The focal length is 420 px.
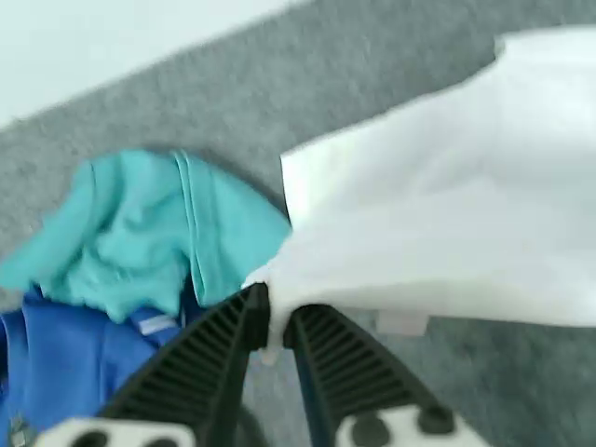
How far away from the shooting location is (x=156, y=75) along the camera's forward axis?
0.388 metres

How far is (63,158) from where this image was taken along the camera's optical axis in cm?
39.2

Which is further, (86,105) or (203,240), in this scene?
(86,105)

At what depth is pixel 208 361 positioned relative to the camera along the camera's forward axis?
3.75 inches

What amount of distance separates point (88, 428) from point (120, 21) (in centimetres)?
36.2

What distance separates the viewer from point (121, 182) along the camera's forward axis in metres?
0.325

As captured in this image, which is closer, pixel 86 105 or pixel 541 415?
pixel 541 415

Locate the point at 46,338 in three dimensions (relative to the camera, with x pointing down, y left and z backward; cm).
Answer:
(7.6, 16.8, -28.4)

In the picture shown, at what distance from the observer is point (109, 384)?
27.9 centimetres

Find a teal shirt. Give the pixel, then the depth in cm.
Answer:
[140, 228], 29.5 cm

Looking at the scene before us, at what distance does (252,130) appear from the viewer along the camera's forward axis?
35.6 cm

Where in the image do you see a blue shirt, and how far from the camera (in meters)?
[65, 363], 0.282 meters

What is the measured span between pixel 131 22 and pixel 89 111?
0.094 metres

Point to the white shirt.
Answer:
(438, 233)

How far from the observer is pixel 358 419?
0.077 metres

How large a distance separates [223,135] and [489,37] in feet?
0.739

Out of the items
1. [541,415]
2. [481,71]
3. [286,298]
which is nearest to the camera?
[286,298]

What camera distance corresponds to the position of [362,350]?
99mm

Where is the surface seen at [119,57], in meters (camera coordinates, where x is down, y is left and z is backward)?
(-0.152, 0.160, -0.382)
